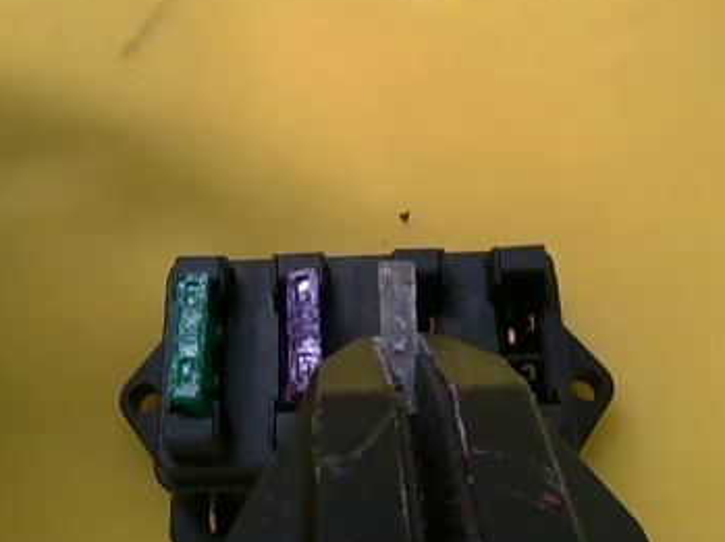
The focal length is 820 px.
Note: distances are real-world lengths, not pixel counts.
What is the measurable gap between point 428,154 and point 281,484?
0.358 ft

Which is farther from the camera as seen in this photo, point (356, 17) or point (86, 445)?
point (356, 17)

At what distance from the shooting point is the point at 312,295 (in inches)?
5.06

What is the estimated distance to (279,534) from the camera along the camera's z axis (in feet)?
0.21

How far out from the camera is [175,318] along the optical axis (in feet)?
0.41

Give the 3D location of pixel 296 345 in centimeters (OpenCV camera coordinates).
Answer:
(-1.0, 1.2, 12.6)

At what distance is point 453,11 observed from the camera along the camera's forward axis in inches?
7.18

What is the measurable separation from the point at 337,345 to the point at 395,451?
2.36 inches

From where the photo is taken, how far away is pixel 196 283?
0.12 m

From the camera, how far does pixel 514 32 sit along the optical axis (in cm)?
17.9

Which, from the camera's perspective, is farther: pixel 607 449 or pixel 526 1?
pixel 526 1

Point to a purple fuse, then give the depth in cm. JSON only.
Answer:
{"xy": [304, 329], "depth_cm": 12.7}

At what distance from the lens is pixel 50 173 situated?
0.17 m

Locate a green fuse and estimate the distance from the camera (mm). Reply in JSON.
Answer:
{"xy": [194, 337], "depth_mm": 122}

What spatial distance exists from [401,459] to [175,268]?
0.07 m

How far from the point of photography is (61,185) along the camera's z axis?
0.17 metres

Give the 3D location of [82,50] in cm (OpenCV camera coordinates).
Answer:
(-6.3, -4.9, 18.0)

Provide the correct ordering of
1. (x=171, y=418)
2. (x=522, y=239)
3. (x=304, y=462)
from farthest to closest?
(x=522, y=239)
(x=171, y=418)
(x=304, y=462)

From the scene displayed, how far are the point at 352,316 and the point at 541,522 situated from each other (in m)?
0.07
